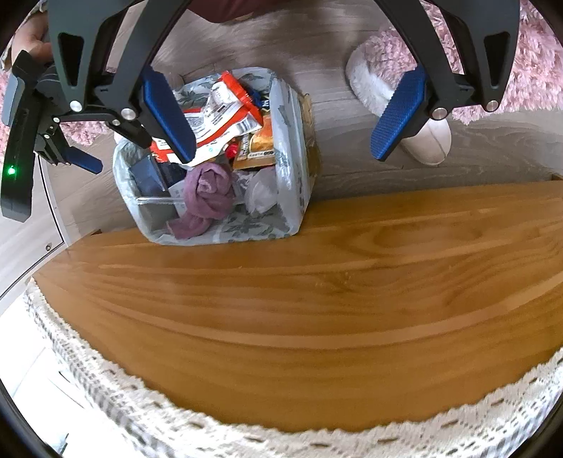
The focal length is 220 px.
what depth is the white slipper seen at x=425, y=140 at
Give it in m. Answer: 0.271 meters
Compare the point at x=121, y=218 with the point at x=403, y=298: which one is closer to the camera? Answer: The point at x=403, y=298
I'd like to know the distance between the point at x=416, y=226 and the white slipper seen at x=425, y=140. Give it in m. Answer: 0.165 meters
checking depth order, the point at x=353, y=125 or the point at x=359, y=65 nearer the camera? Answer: The point at x=359, y=65
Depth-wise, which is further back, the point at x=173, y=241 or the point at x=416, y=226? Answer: The point at x=173, y=241
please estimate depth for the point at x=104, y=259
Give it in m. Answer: 0.317 meters
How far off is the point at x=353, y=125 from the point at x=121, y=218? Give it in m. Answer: 0.729 meters
